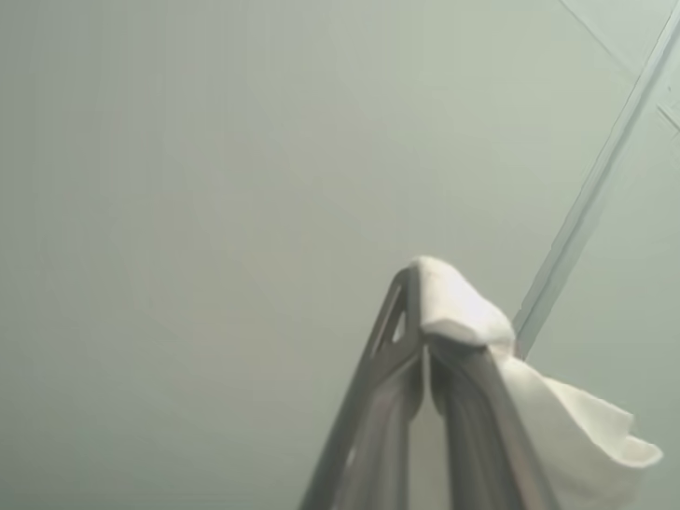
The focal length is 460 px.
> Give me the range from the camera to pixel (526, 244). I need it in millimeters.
723 mm
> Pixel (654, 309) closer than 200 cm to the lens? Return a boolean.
true
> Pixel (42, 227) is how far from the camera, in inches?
24 in
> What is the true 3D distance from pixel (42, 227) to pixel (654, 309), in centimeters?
98 cm
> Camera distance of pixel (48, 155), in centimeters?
59 cm
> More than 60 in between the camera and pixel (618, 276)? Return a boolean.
false
